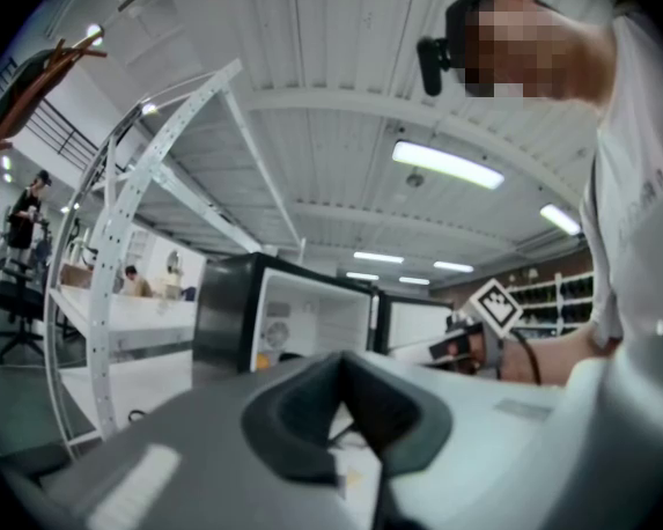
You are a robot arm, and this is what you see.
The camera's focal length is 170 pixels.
The distance between the lens and pixel [443, 141] is 1.4 metres.
Straight-line distance, pixel [395, 280] to pixel [443, 141]: 4.2 metres.
Of the pair pixel [395, 280] and pixel [346, 193], the one farther out is pixel [395, 280].
Straight-line distance, pixel [191, 264] to pixel [230, 241]: 3.4 metres.
The camera sees pixel [230, 241] at a depth of 0.8 metres.
